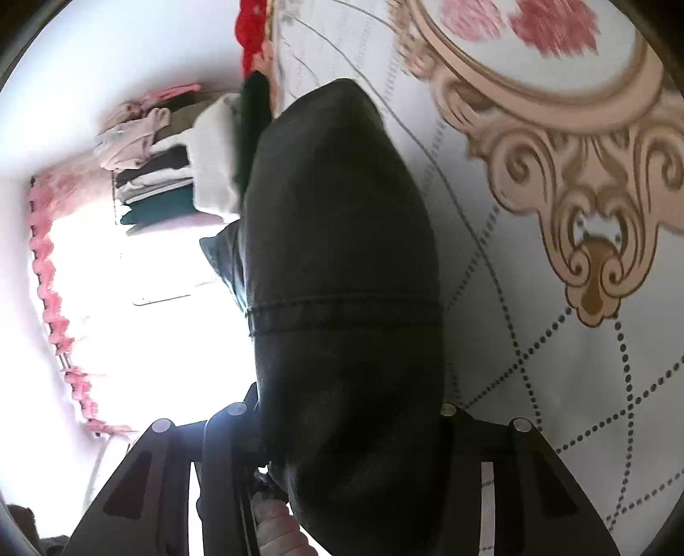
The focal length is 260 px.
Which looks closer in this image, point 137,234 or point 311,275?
point 311,275

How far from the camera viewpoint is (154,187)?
120.9cm

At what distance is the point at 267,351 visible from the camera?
80 millimetres

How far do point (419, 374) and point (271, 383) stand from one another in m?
0.046

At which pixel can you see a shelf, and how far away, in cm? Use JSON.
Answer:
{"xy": [158, 188], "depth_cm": 122.2}

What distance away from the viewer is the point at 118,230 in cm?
128.3

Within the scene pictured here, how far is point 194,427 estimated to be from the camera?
0.072 metres

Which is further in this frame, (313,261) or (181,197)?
(181,197)

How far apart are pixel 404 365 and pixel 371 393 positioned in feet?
0.043

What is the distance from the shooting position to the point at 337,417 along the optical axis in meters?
0.070

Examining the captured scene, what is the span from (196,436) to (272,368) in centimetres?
3.8

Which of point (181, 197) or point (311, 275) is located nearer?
point (311, 275)

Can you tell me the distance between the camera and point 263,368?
8.0cm

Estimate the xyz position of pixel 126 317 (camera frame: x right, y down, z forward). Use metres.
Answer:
(-1.637, 0.210, 1.534)

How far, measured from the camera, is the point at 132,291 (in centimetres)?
150.2

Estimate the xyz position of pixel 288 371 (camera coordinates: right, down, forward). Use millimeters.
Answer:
(-15, 24, 76)

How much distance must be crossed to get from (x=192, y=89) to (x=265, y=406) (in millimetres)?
1950

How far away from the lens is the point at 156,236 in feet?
4.625
